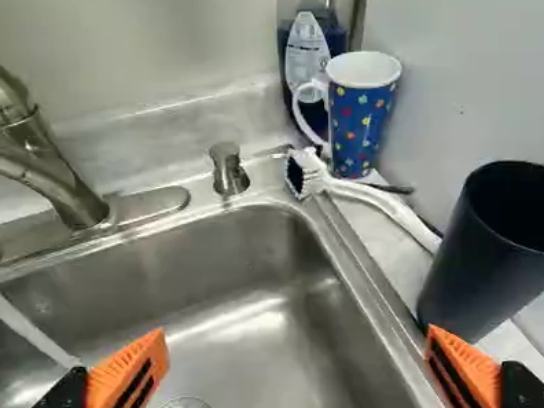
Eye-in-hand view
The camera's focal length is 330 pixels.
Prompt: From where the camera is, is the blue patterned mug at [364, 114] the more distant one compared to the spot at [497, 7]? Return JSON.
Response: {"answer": true}

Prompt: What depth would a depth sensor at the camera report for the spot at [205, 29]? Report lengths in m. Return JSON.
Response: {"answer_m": 0.475}

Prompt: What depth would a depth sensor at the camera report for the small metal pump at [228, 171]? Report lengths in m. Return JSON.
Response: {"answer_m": 0.473}

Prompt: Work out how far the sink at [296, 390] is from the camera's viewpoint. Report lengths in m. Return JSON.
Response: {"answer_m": 0.465}

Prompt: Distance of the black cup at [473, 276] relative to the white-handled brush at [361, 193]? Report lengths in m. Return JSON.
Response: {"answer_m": 0.222}

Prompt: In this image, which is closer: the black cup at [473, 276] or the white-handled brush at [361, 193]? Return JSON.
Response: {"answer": "black cup"}

